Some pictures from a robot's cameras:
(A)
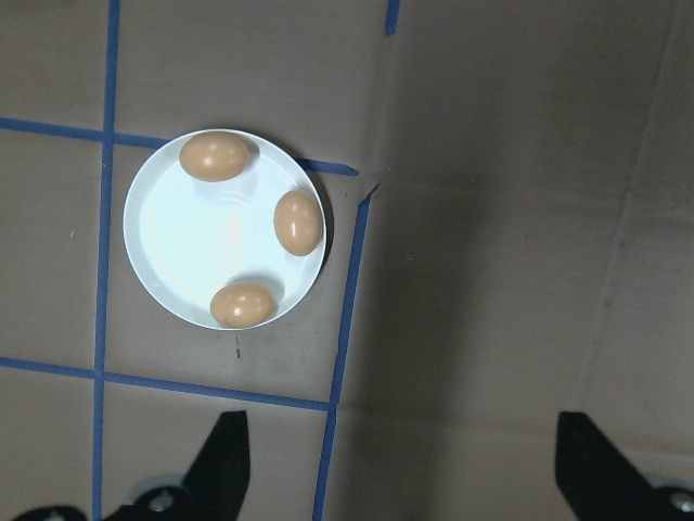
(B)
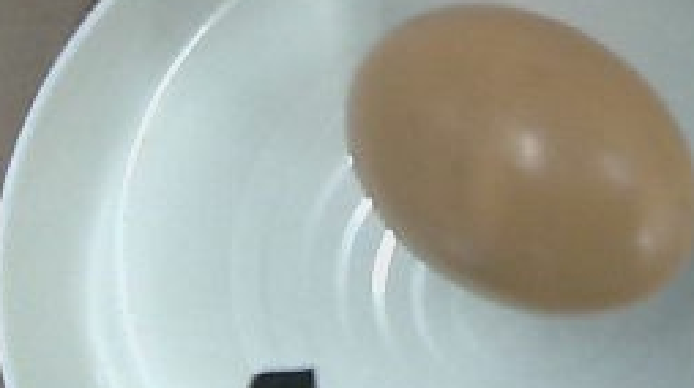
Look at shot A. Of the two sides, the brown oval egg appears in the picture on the left.
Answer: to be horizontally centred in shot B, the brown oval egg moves left.
